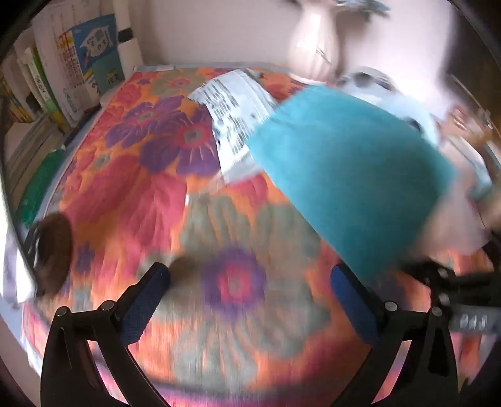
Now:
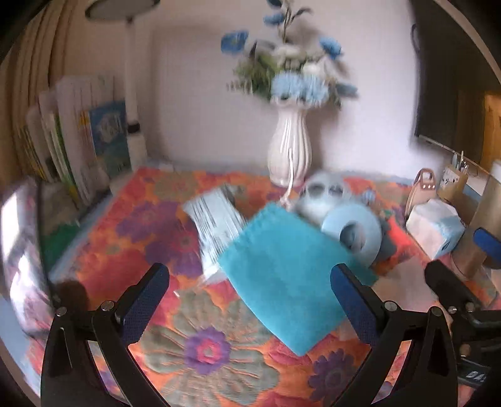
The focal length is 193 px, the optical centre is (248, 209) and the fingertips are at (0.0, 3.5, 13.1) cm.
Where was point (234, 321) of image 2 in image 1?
[268, 235]
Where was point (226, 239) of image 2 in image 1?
[252, 122]
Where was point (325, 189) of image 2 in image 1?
[372, 80]
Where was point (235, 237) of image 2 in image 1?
[265, 117]
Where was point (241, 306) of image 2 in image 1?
[276, 213]
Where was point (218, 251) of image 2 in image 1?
[242, 136]
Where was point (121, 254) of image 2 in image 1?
[110, 164]
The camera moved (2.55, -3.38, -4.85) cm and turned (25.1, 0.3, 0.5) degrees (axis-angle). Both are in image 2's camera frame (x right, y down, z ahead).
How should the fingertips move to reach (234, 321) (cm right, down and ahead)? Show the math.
Match in image 1: (268, 235)
Lens distortion: large, but it mostly cancels out here
Without the rotation = (268, 235) rotated by (-25.1, -0.3, -0.5) degrees = (271, 333)
Disparity in x = 271 - 234 = 37 px
Pixels from centre = 271 - 248 = 23 px
Depth = (focal length × move right - pixels from centre × move ahead) / disparity = (193 × 2.55 - 23 × (-4.85)) / 37 = (492.15 - (-111.55)) / 37 = 603.7 / 37 = 16.3 cm
Right of the camera ≈ -1.3 cm
Down from the camera ≈ 10.7 cm
From the fingertips = (right, down, depth) - fingertips = (-1.3, 10.7, 16.3) - (0.0, 3.5, 13.1) = (-1.3, 7.2, 3.2) cm
Would the fingertips close on that exact spot? no
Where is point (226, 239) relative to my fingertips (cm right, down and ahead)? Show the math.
Match in image 1: (252, 122)
Lens distortion: too large to triangulate
Depth by eye ≈ 20.1 cm
Right of the camera = (x - centre x) × depth / focal length = (226 - 248) × 20.1 / 193 = -2.3 cm
Down from the camera = (y - centre y) × depth / focal length = (239 - 209) × 20.1 / 193 = 3.1 cm
From the fingertips = (right, down, depth) - fingertips = (-2.3, 3.1, 20.1) - (0.0, 3.5, 13.1) = (-2.3, -0.4, 7.0) cm
Would the fingertips close on that exact spot? no
